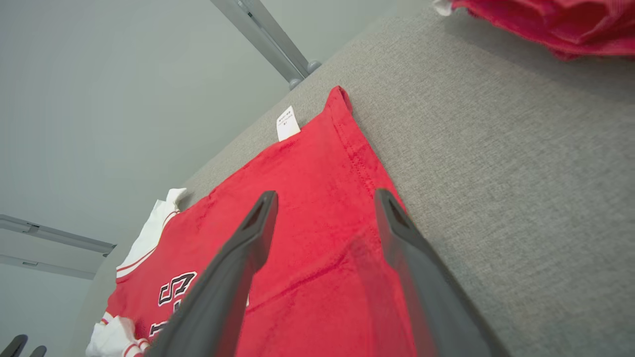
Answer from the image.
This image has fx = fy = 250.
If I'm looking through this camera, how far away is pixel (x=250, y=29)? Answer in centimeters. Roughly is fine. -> 50
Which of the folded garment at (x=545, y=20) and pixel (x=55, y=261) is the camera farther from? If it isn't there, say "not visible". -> pixel (x=55, y=261)
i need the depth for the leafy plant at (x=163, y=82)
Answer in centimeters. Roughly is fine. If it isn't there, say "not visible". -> not visible
